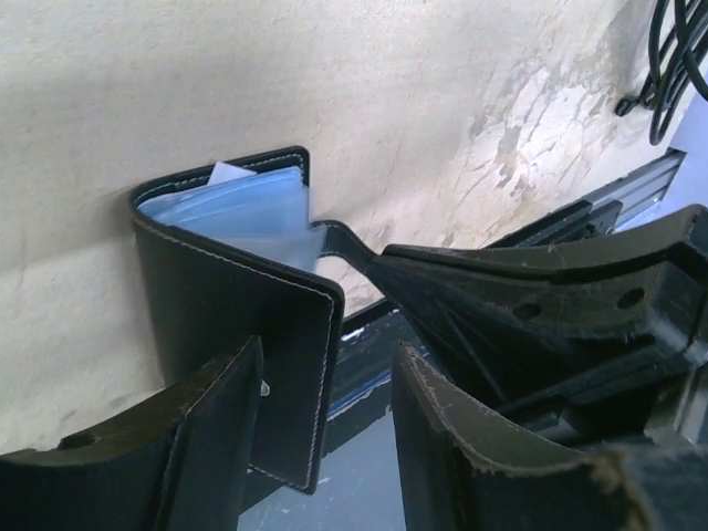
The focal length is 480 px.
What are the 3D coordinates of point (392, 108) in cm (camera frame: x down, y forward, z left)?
(-7.4, 22.6, -1.8)

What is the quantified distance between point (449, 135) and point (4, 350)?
0.228 m

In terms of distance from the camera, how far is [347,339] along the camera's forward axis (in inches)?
11.72

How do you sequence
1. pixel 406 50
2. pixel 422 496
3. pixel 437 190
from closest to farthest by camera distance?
pixel 422 496 < pixel 406 50 < pixel 437 190

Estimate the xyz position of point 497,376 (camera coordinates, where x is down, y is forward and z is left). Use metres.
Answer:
(0.043, 0.183, -0.055)

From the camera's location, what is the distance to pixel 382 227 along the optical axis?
0.881ft

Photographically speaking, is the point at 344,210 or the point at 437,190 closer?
the point at 344,210

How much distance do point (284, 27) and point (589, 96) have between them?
0.292 meters

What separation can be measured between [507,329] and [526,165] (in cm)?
22.2

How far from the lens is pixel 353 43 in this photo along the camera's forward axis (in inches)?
7.53

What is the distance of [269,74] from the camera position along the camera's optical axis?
0.568ft

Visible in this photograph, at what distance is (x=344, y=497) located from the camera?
0.407 m

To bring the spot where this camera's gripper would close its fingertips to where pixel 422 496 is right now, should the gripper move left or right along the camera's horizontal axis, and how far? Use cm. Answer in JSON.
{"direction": "right", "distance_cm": 2.1}

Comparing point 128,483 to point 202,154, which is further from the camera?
point 202,154

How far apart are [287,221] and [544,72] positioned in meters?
0.209

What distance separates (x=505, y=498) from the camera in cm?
4.5

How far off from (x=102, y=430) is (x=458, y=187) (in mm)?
262

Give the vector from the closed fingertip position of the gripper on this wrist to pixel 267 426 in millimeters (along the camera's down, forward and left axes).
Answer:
(29, 11, 20)

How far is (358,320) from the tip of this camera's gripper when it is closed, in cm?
15.2

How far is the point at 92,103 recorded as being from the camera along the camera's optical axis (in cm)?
13.8

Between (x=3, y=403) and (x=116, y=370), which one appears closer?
(x=3, y=403)

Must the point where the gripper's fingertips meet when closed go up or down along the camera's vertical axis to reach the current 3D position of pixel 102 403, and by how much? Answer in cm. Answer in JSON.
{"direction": "down", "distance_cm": 3.2}

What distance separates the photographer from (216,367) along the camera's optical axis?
110 mm

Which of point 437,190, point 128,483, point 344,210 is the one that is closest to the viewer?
point 128,483

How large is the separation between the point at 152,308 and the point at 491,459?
136 mm

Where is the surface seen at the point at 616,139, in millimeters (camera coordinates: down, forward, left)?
(-121, 459, -254)

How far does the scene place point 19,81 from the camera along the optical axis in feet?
0.407
